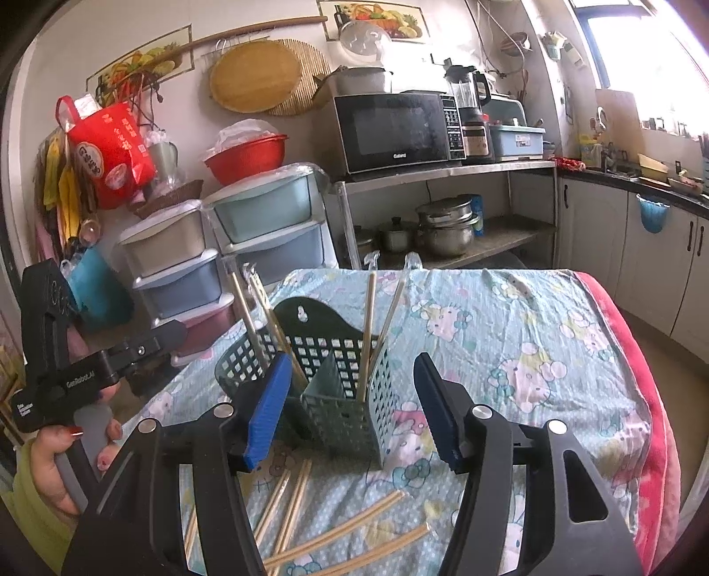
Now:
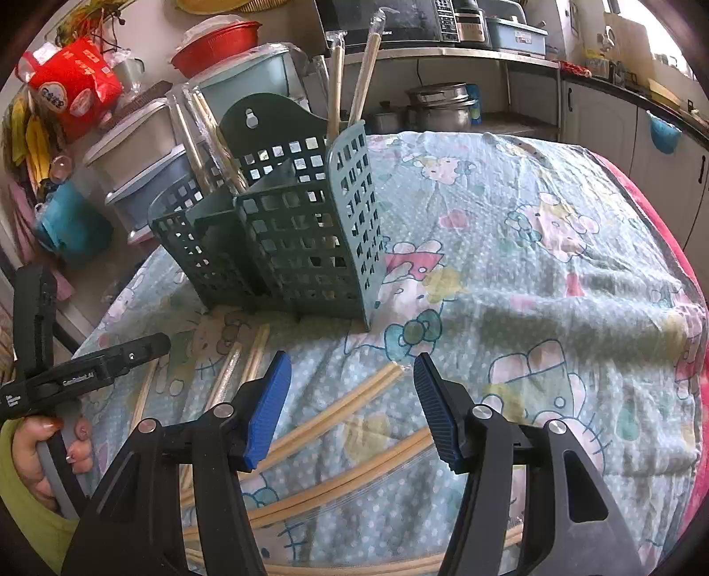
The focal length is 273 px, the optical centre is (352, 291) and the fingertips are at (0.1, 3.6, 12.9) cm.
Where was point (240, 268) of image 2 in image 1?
[291, 422]
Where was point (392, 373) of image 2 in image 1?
[396, 497]
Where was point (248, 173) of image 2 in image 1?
[296, 350]
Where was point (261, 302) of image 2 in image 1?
[303, 442]
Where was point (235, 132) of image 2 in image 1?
[287, 318]
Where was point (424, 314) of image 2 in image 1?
[419, 461]
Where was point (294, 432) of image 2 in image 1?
[333, 530]
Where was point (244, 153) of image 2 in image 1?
[294, 335]
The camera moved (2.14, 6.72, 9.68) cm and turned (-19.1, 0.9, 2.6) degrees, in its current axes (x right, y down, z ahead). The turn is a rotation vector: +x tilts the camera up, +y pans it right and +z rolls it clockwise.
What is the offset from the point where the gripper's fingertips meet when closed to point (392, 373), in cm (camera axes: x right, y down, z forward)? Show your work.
In image 1: (396, 497)
Lens distortion: too large to triangulate
Depth by eye ~ 15.9 cm
Right of the camera ~ 2.4 cm
Down from the camera ~ 5.0 cm
Offset = (right, down, depth) - fingertips = (2.4, 5.0, 15.9) - (0.1, 3.6, 12.9) = (2.3, 1.4, 3.0) cm
Between the fingers? no
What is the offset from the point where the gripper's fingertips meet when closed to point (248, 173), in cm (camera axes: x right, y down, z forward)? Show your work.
In image 1: (296, 350)
Lens distortion: too large to triangulate
Depth by eye ~ 20.4 cm
Right of the camera ~ -8.7 cm
Down from the camera ~ -10.0 cm
Offset = (right, down, depth) - fingertips = (-8.7, -10.0, 20.4) - (0.1, 3.6, 12.9) = (-8.8, -13.6, 7.5) cm
Between the fingers? no
